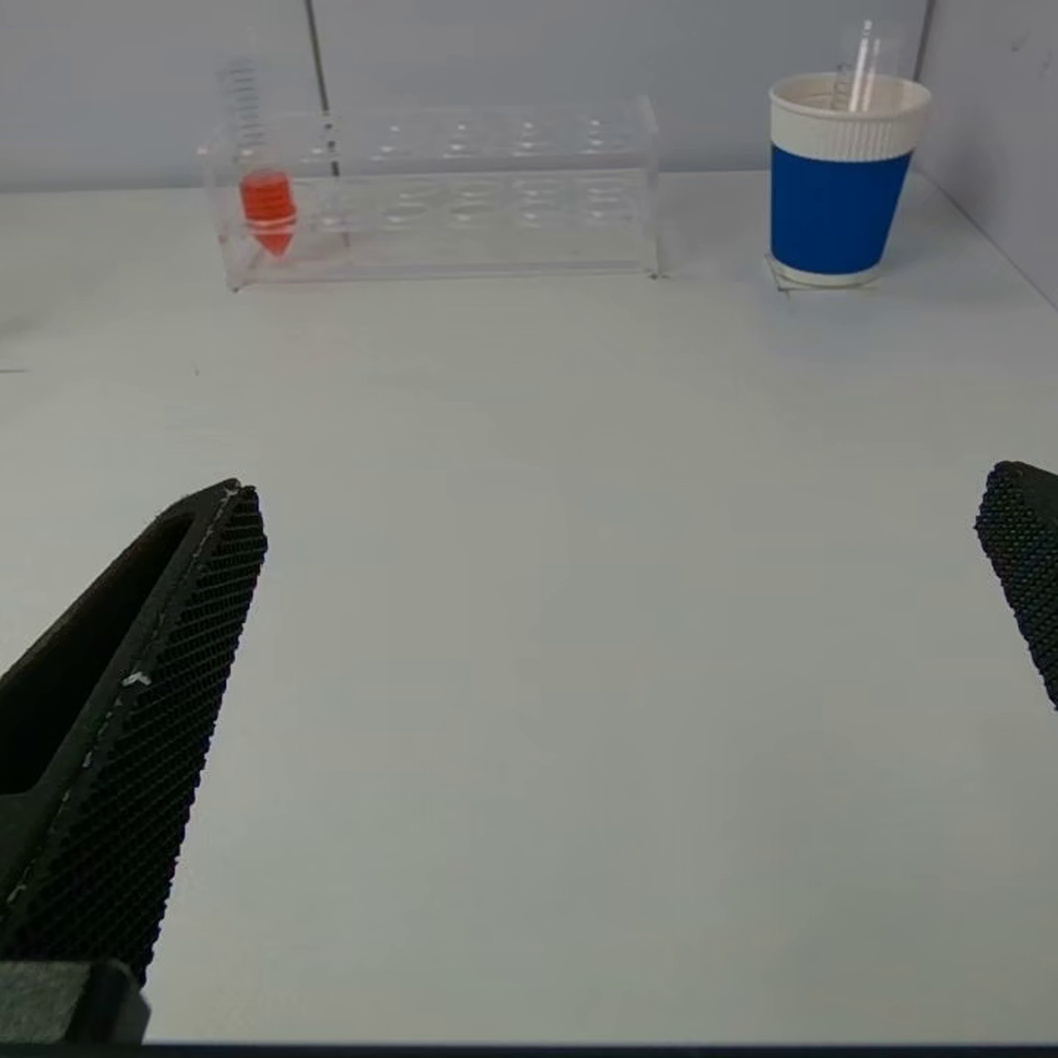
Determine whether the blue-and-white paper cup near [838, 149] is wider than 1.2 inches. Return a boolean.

True

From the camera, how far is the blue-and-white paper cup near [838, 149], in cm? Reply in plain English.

The distance from the camera to the blue-and-white paper cup near [838, 149] is 45.0 centimeters.

